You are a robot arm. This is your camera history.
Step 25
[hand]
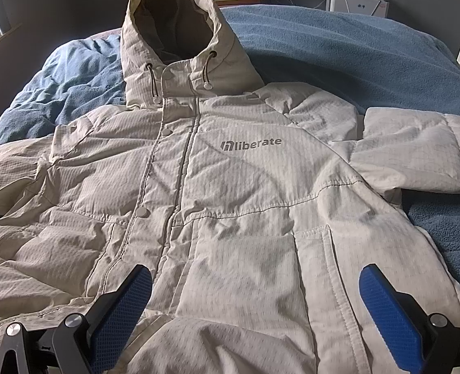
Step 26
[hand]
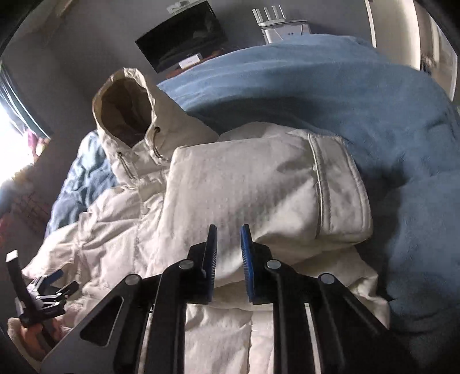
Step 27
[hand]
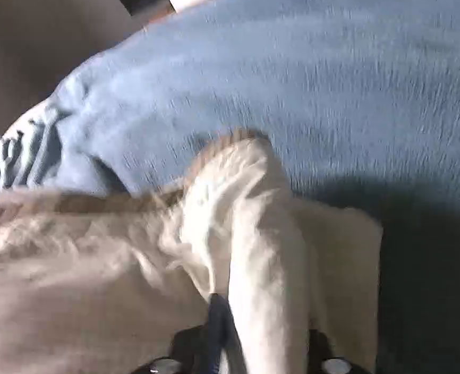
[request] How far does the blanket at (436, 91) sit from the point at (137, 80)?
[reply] about 38.4 centimetres
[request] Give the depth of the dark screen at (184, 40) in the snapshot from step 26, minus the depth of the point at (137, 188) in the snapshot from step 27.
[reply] 78.4 centimetres
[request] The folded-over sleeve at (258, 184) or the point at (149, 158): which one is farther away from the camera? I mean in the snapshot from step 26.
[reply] the point at (149, 158)
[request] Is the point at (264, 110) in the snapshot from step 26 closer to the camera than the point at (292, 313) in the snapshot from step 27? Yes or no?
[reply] no
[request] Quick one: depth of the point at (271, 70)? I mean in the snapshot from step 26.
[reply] about 35.0 centimetres
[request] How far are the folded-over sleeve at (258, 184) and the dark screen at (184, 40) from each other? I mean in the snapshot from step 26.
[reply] about 160.0 centimetres
